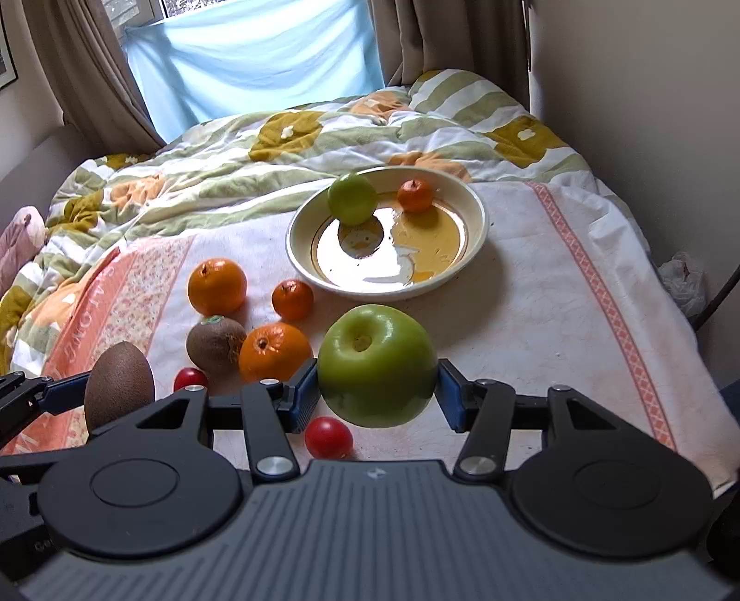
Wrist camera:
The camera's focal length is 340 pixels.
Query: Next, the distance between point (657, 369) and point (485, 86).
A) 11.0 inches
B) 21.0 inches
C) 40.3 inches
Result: C
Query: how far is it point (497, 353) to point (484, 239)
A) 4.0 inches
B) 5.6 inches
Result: A
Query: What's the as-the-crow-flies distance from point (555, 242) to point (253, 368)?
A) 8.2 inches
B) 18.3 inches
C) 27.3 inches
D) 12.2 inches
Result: D
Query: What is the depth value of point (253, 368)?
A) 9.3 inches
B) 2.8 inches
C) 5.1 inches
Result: A
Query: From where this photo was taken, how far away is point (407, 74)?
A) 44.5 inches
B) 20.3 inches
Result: A
